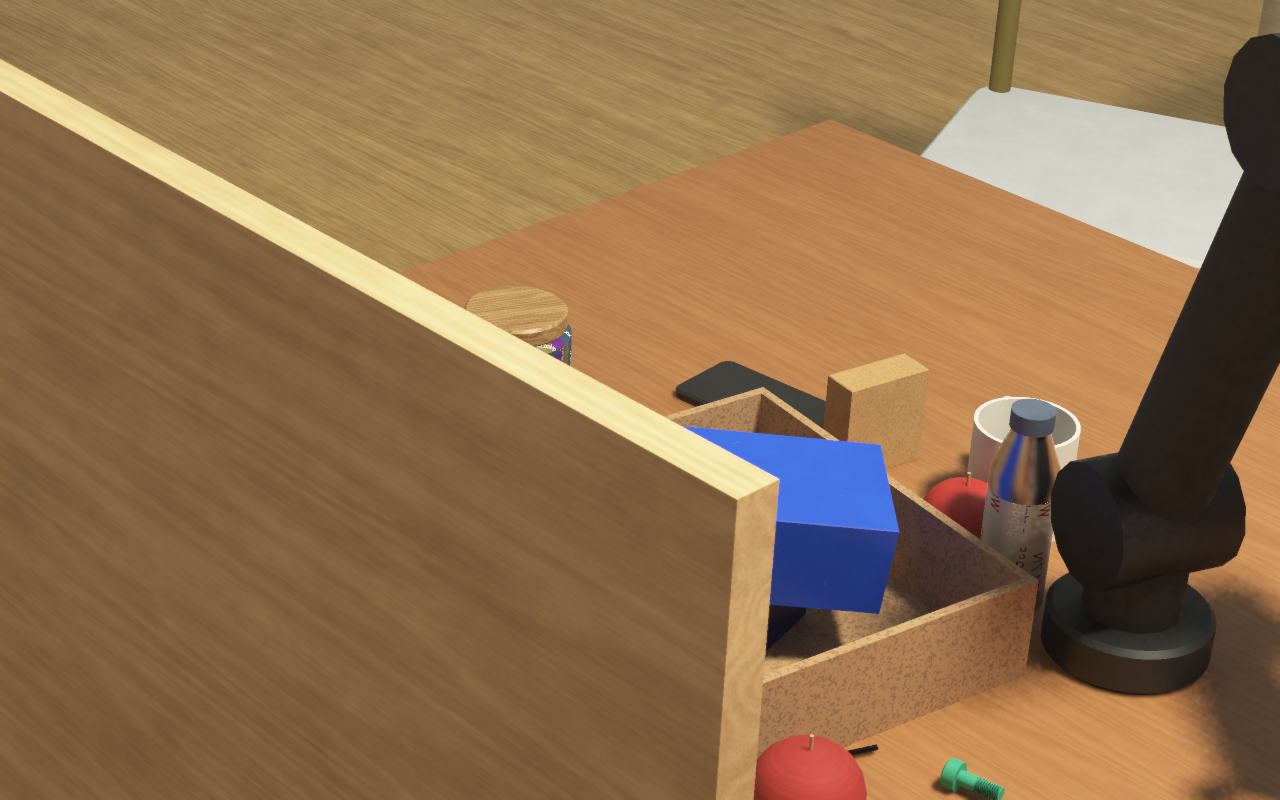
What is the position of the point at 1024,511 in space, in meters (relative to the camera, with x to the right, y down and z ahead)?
(0.258, 0.075, 1.625)

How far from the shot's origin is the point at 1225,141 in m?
2.983

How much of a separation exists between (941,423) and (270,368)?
1.008 meters

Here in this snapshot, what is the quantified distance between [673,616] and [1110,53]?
3892mm

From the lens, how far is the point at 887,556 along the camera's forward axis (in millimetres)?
1549

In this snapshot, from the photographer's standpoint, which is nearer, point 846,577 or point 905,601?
point 846,577

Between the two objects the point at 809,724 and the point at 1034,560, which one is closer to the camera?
the point at 809,724

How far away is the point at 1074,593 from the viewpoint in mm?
1630

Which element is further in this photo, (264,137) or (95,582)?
(264,137)

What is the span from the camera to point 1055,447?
170.8 centimetres

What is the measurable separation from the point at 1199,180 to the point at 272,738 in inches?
79.94

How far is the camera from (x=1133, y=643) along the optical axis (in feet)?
5.184

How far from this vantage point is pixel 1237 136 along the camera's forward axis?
1.353 m

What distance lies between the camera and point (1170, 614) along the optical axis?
159.1 cm

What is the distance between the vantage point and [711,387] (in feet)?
6.292

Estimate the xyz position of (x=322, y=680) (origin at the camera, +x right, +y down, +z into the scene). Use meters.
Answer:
(-0.133, 0.118, 1.016)

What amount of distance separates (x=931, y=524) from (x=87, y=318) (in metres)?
0.732
